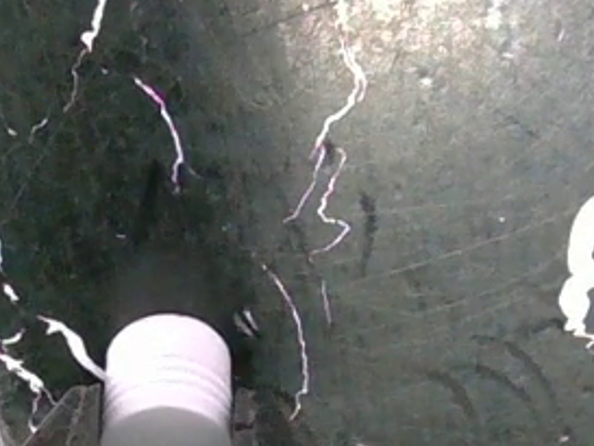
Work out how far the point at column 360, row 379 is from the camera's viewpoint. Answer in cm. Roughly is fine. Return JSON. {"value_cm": 16}
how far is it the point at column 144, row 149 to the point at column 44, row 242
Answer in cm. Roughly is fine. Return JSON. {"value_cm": 2}
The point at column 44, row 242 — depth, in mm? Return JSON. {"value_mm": 135}
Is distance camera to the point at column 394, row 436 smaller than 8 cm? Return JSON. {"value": false}
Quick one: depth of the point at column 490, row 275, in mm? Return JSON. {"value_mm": 148}
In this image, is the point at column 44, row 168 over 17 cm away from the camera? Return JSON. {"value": false}
